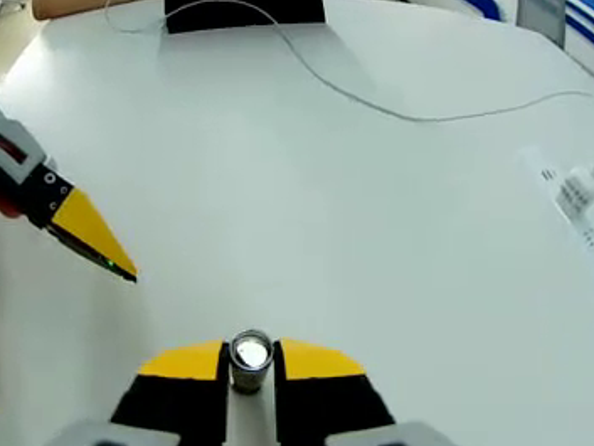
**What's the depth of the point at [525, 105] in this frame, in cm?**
39.7 cm

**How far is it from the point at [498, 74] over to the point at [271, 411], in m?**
0.529 m

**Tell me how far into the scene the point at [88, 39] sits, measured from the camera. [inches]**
14.4 in

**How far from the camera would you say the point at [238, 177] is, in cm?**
25.0 cm

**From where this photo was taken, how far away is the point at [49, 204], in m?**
0.127 m

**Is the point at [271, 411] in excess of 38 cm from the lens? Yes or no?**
no

